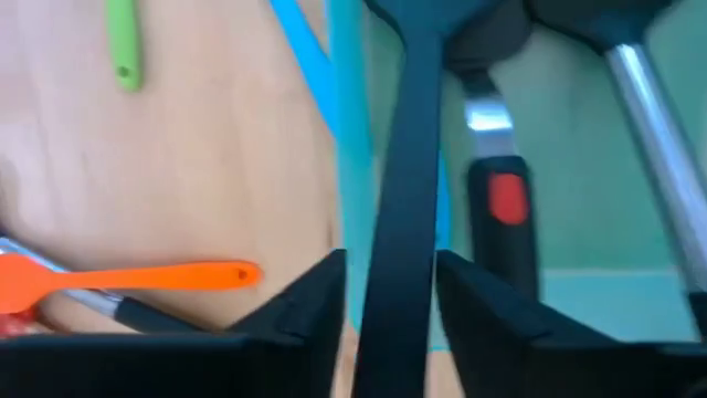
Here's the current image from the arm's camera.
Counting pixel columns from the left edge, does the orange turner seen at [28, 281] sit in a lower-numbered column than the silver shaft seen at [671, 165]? yes
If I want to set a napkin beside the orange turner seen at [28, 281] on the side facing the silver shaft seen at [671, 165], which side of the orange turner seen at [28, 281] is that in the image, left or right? right
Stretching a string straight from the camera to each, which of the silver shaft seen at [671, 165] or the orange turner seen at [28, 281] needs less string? the silver shaft
